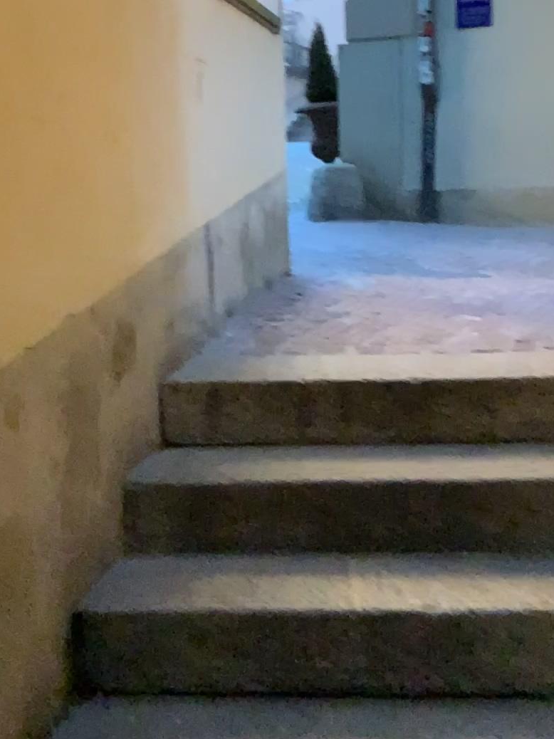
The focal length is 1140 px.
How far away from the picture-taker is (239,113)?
11.9ft

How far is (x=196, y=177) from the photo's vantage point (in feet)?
10.6

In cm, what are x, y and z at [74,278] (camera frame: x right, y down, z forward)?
(-40, -18, 229)

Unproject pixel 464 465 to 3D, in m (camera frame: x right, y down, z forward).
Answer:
(0.43, 0.22, 2.61)

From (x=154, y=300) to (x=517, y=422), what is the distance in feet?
3.12

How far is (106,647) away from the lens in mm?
2342

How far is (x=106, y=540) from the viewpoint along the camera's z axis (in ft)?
8.26

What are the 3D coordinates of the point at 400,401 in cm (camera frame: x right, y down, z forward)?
(31, 8, 286)

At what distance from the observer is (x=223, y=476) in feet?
8.67

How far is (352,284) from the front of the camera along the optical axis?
4.28 metres

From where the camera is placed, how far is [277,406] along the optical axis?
291 cm

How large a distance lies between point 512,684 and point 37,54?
149cm

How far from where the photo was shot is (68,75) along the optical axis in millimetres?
2240

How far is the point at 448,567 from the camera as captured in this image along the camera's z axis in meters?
2.37
